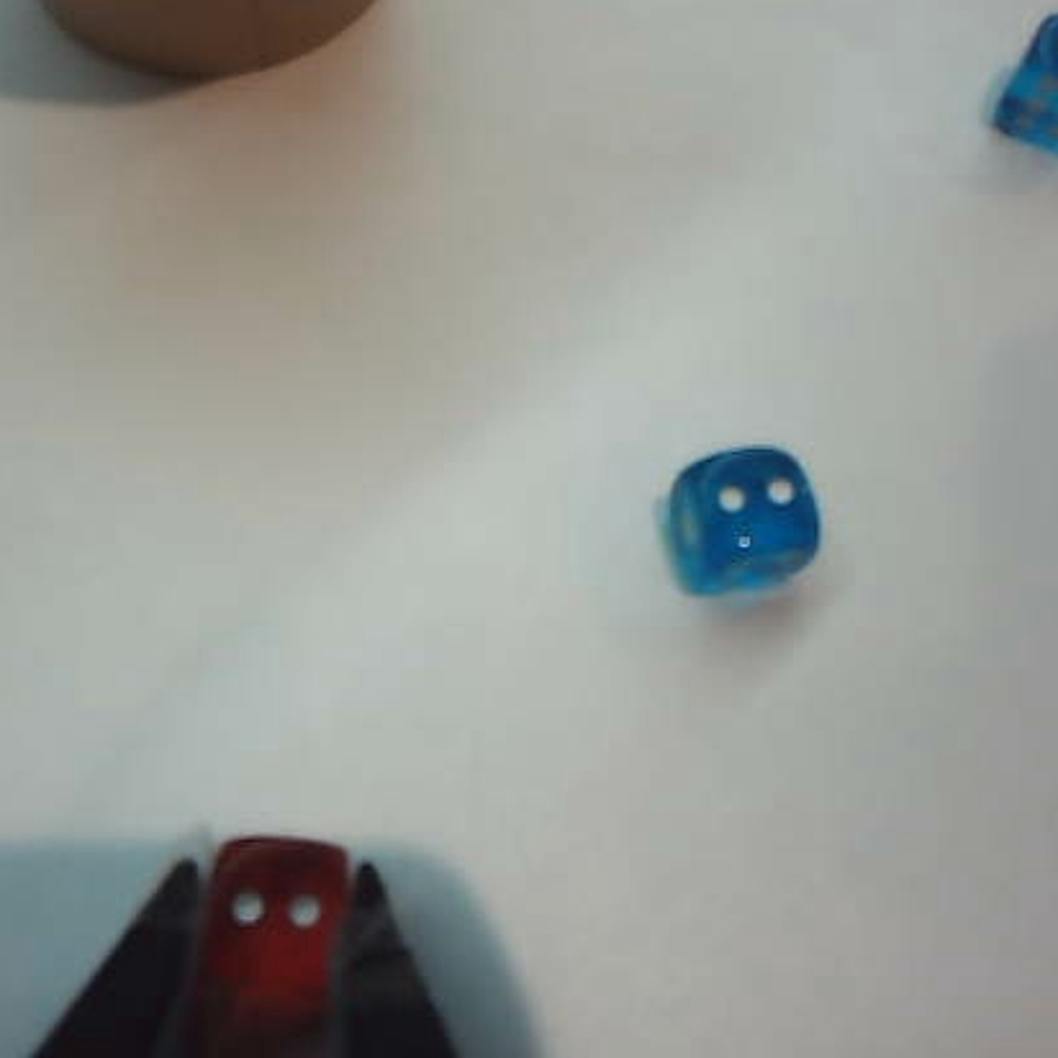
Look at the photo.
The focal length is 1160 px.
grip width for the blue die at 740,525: 1.4 centimeters.
